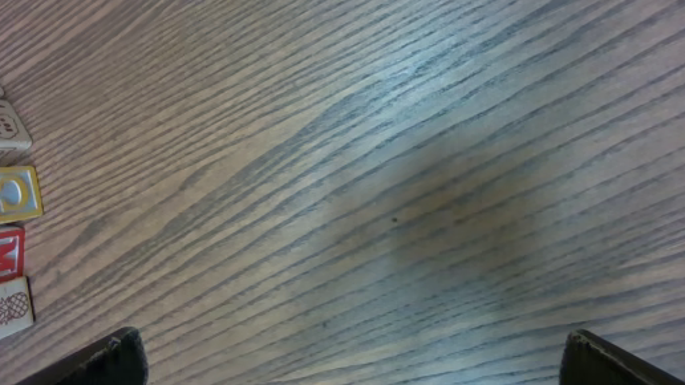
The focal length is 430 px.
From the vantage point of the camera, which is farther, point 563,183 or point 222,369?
point 222,369

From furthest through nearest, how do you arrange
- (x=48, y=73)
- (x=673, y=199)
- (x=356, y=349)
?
(x=48, y=73), (x=356, y=349), (x=673, y=199)

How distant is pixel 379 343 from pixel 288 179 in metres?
0.094

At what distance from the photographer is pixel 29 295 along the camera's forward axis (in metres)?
0.262

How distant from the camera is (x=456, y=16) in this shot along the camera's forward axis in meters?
0.191

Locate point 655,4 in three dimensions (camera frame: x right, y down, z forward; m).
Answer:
(0.128, -0.077, 0.172)

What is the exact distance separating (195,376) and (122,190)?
0.112 meters

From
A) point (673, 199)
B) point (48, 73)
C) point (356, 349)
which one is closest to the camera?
point (673, 199)

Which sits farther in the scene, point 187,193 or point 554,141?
point 187,193

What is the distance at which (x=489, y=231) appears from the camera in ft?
0.646

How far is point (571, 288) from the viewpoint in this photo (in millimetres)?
191

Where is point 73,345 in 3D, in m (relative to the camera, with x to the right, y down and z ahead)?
(-0.162, 0.093, 0.260)

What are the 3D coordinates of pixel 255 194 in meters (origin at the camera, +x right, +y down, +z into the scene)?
(-0.044, 0.001, 0.222)

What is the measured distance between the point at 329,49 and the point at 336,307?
0.127 m

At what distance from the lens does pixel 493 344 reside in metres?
0.202

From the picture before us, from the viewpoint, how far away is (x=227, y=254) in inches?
9.03

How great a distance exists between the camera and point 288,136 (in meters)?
0.215

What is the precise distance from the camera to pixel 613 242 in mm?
185

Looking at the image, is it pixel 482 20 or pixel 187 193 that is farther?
pixel 187 193

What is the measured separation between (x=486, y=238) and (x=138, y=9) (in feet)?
0.693

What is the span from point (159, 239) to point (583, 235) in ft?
0.700

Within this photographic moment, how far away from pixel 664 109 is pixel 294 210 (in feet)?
0.557

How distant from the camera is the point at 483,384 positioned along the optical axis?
0.205 m
